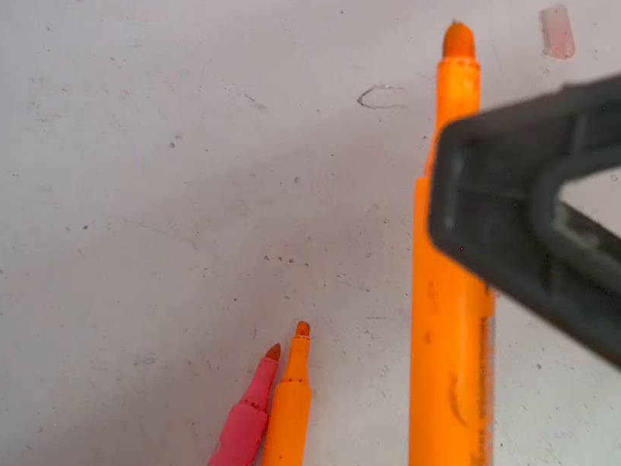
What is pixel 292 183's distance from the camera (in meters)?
0.275

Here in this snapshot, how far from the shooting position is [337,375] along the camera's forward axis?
0.231 metres

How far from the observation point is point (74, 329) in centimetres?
24.5

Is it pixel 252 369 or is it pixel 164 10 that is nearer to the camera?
pixel 252 369

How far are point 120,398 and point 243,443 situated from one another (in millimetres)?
54

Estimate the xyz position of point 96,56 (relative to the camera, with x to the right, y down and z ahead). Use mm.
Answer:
(-107, -88, 312)

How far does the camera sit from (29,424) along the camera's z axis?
229 mm

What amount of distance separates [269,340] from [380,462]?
6.9 centimetres

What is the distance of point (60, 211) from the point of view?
269 millimetres

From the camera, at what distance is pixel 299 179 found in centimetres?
27.6

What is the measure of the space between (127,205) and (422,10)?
210 millimetres

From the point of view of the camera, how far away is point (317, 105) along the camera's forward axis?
298 mm

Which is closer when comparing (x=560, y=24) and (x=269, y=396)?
(x=269, y=396)

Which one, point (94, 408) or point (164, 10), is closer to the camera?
point (94, 408)

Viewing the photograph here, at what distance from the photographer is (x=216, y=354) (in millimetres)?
238

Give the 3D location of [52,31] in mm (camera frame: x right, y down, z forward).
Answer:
(-130, -101, 319)

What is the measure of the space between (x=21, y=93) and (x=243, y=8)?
0.122 m

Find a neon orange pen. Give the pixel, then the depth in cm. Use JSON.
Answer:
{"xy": [447, 334], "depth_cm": 8.3}
